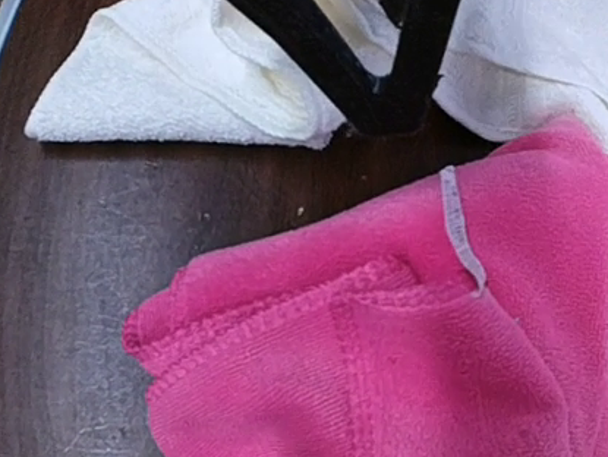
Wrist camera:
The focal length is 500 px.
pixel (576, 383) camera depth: 12.4 centimeters
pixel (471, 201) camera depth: 13.7 centimeters
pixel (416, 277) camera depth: 12.6 centimeters
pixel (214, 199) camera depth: 16.9 centimeters
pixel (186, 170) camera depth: 17.2 centimeters
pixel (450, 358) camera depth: 11.2 centimeters
